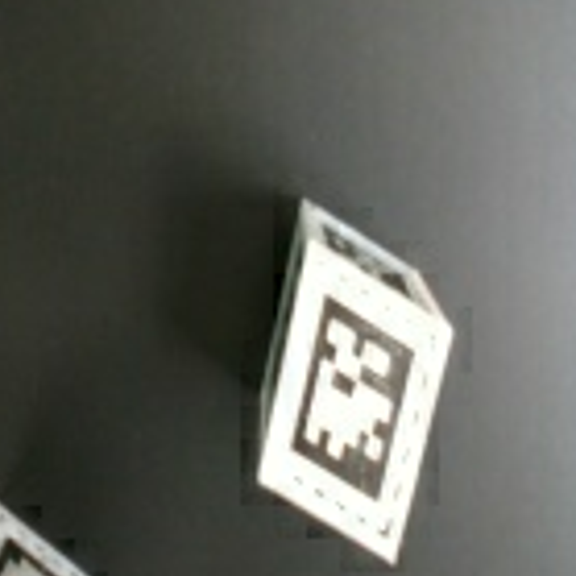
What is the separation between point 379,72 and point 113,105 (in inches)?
2.43

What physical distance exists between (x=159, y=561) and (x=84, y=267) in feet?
0.152

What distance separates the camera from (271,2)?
0.494ft

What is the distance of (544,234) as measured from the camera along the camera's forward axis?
16.0 cm

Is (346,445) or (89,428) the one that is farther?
(89,428)

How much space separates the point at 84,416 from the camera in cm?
16.1

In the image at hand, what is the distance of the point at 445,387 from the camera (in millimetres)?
164

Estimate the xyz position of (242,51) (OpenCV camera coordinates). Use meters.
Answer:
(-0.011, -0.031, 0.152)

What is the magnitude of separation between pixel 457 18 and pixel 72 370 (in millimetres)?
103

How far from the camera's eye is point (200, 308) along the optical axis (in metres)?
0.159

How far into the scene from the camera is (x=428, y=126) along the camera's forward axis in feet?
0.510

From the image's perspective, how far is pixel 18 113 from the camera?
0.152 meters

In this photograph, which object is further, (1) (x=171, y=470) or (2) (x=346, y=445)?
(1) (x=171, y=470)

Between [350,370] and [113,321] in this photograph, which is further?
[113,321]

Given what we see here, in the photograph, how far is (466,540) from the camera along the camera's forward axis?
0.169 meters

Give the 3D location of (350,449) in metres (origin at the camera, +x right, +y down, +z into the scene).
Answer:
(0.013, 0.019, 0.133)

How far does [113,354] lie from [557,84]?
0.366 ft

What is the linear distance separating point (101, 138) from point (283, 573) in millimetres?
76

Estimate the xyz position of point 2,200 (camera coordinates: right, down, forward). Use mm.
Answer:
(-67, -11, 154)

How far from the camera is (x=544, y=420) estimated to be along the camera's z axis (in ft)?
0.543

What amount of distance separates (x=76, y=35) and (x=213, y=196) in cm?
3.7
